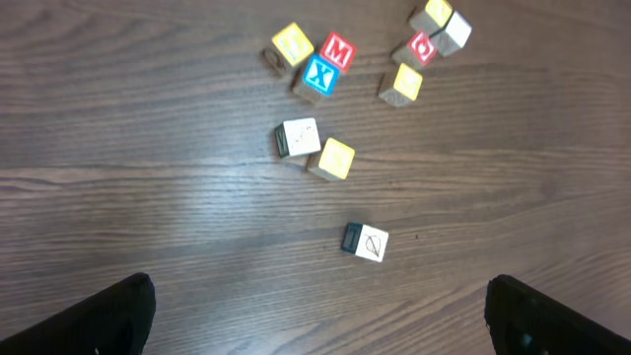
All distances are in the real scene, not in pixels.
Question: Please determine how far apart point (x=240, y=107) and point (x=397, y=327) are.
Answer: 28.1cm

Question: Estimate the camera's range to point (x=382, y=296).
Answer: 33.9cm

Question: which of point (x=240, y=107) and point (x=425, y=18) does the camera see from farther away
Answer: Point (x=425, y=18)

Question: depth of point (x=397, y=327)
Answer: 34.4cm

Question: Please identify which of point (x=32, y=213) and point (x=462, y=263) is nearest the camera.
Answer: Point (x=32, y=213)

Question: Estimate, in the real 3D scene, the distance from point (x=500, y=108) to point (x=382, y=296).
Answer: 29.4cm

